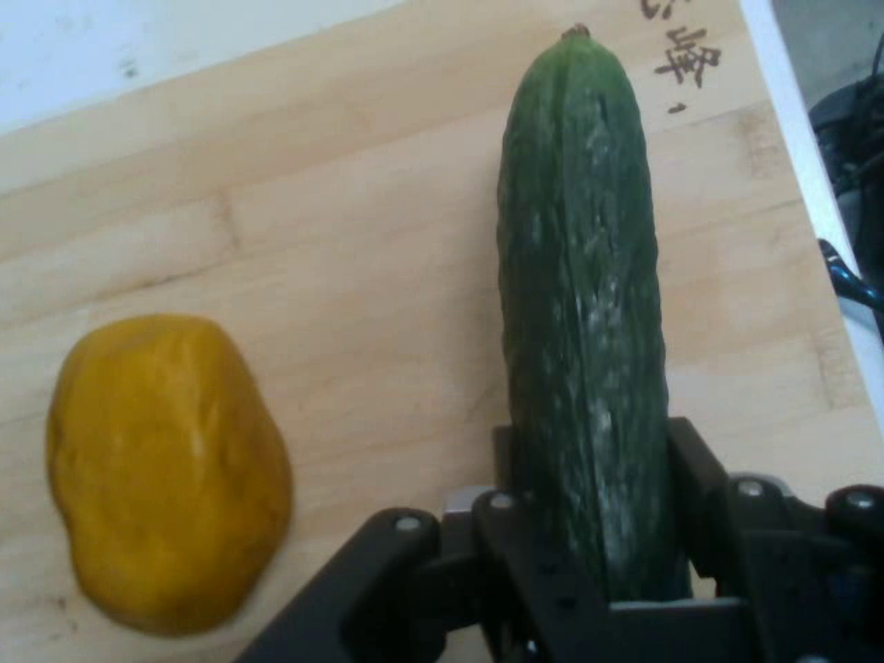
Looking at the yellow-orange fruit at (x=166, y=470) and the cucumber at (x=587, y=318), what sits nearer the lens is the cucumber.
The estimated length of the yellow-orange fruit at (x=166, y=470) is 9.1 cm.
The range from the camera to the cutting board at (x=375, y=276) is 27.3 cm.
